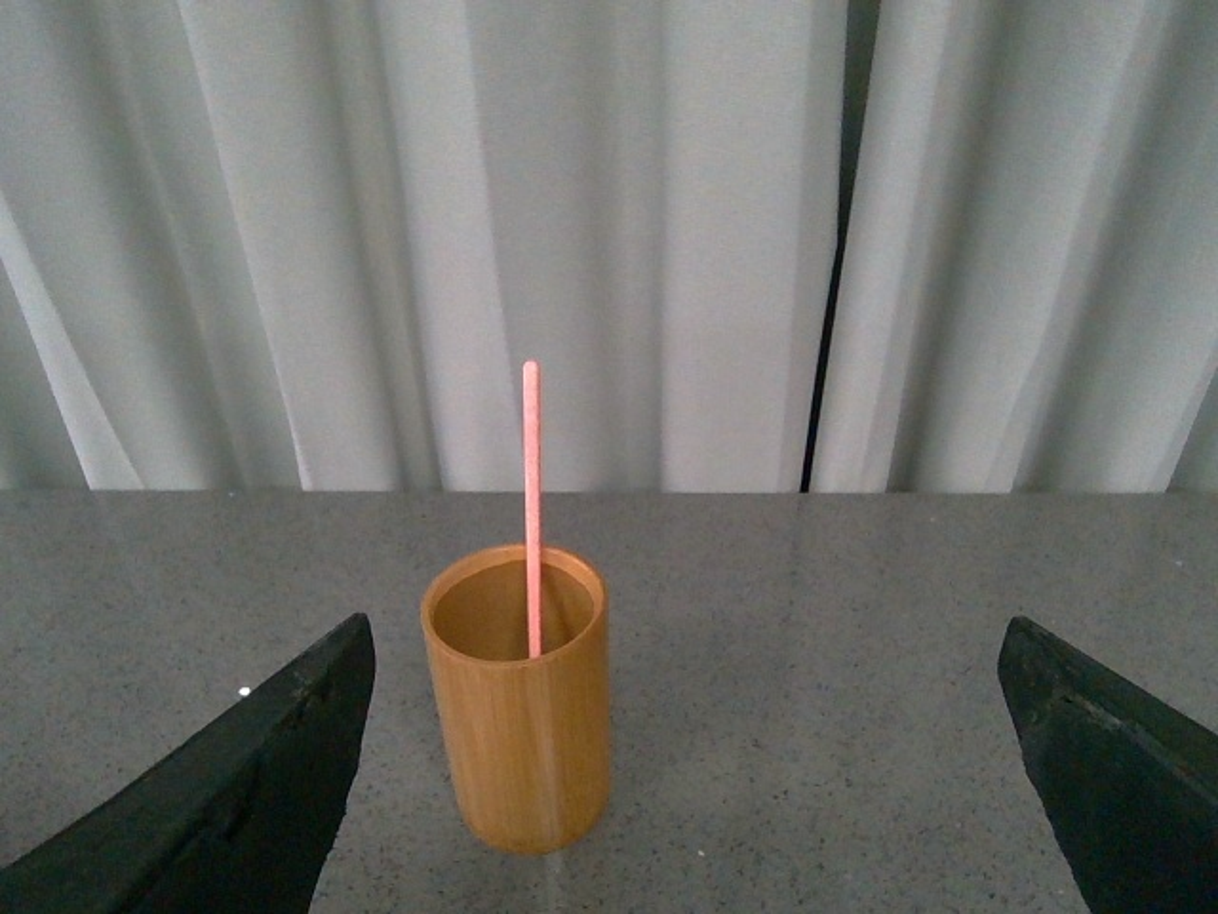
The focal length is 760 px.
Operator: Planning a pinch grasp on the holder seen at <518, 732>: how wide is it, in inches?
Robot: 3.0 inches or so.
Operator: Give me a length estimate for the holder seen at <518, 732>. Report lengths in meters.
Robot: around 0.146 meters
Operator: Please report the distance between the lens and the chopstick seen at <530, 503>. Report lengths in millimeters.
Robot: About 355 millimeters from the camera.
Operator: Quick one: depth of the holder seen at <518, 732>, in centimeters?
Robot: The depth is 31.6 centimeters.
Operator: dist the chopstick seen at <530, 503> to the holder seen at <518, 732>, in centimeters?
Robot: I'd say 10.2 centimeters.
